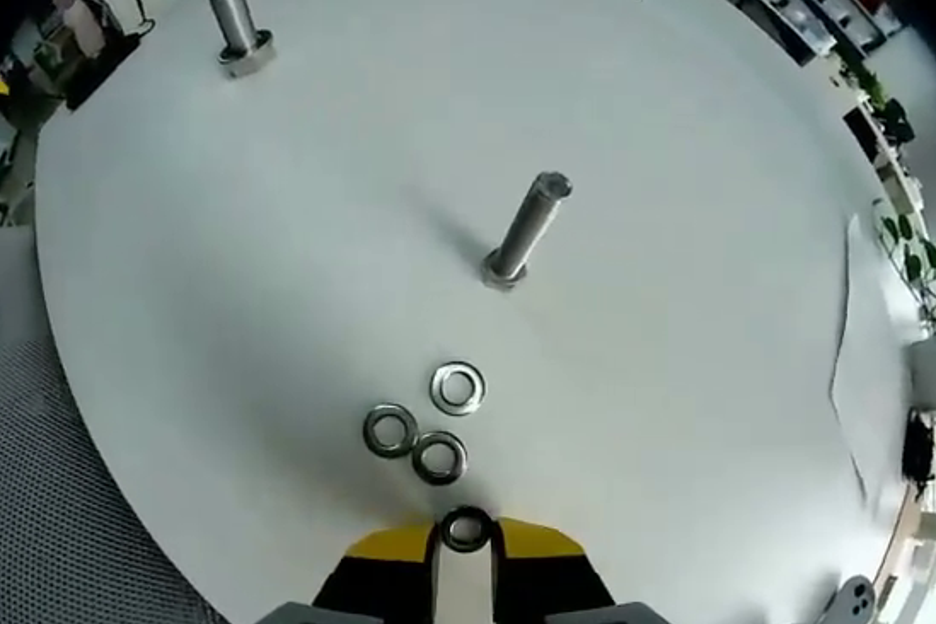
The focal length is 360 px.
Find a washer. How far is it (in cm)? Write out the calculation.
Pixel: (454, 369)
Edge pixels: (430, 388), (485, 388)
Size in pixels = 485 - 430 = 55 px
Physical size ≈ 1.9 cm
Depth = focal length · physical size / size in pixels = 360 · 1.9 / 55 = 12.4 cm
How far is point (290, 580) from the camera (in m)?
0.12
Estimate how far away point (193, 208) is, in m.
0.13
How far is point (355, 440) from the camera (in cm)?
12.4
